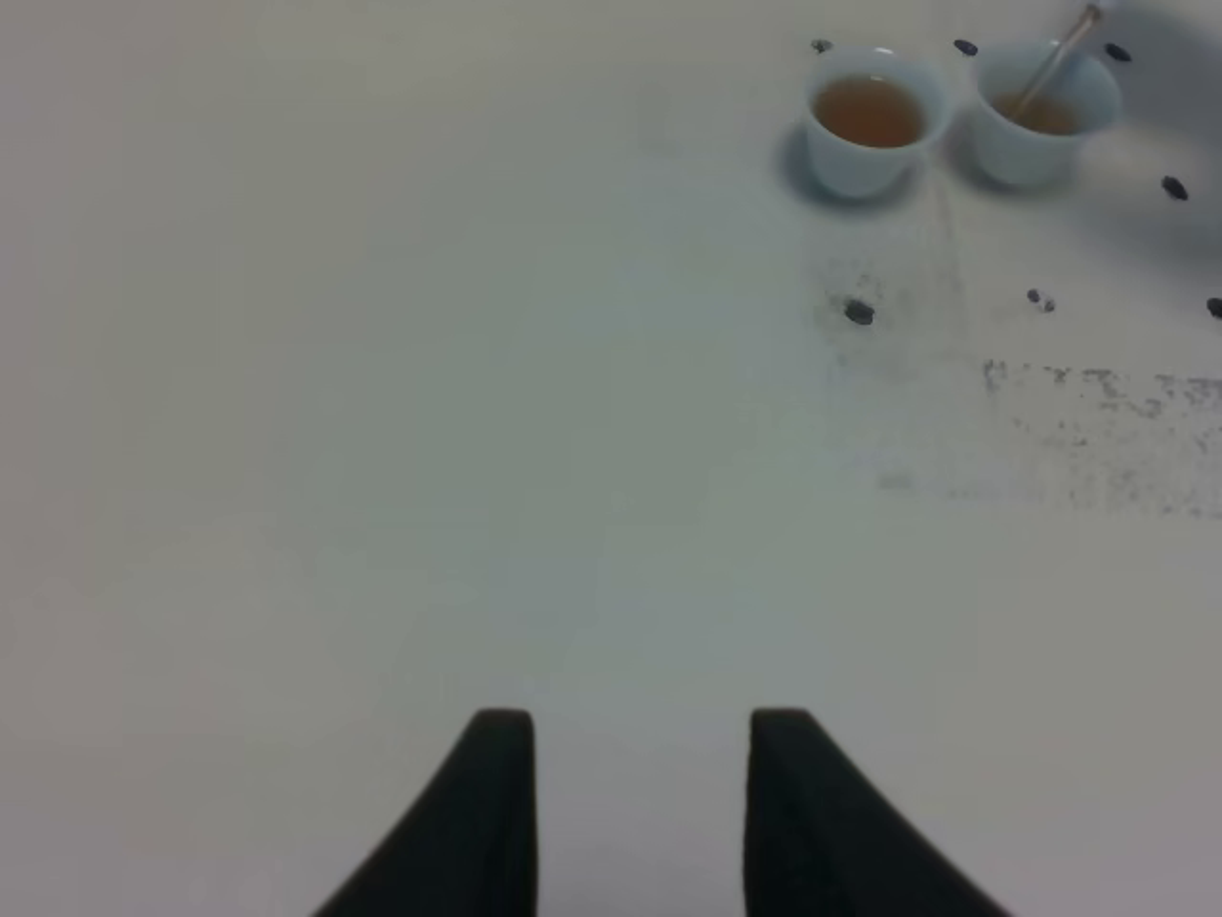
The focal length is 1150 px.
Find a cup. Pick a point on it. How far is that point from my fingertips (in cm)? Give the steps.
Where the fingertips would meet: at (653, 748), depth ≈ 12.4 cm
Cup: at (854, 170), depth ≈ 44.5 cm
Ahead = object depth − fingertip depth = 44.5 − 12.4 = 32.1 cm
Right of the fingertips ≈ 8.6 cm
Down from the fingertips ≈ -14.3 cm
Straight-line distance = √(ahead² + right² + down²) = √(32.1² + 8.6² + (-14.3)²) = 36.2 cm
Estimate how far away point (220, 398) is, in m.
0.402
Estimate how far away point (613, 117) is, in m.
0.488
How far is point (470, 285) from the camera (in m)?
0.436
